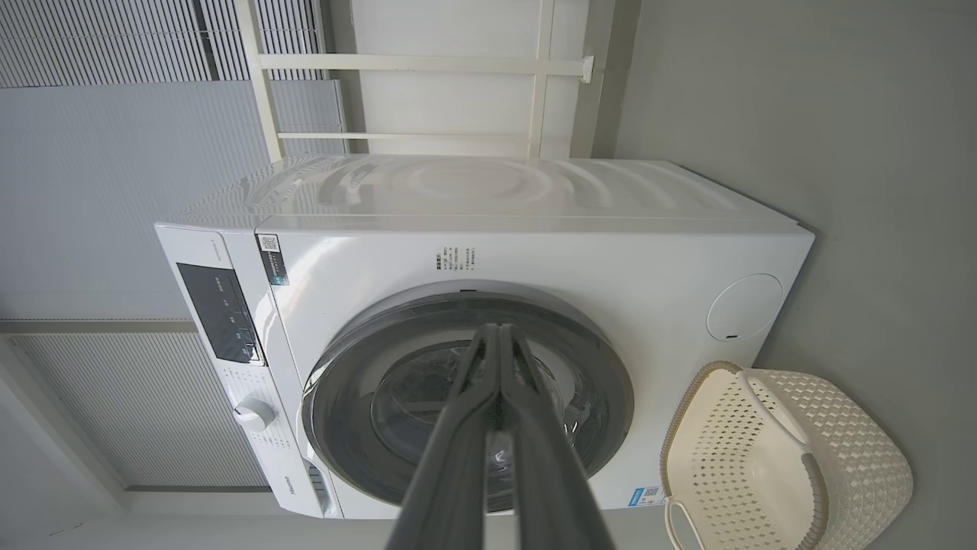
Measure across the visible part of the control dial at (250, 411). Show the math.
Physical span ~ 5.4 cm
Endpoints: (240, 401), (266, 427)
Span in the image = sqrt((266 - 240)**2 + (427 - 401)**2) = 37 px
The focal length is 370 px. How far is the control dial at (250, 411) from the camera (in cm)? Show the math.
Distance = focal length * physical span / span in the image = 370 * 5.4 / 37 = 54.0 cm
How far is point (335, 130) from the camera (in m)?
1.115
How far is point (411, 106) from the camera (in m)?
1.103
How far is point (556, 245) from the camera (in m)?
0.427
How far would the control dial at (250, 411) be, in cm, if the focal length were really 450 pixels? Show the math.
Distance = focal length * physical span / span in the image = 450 * 5.4 / 37 = 65.7 cm
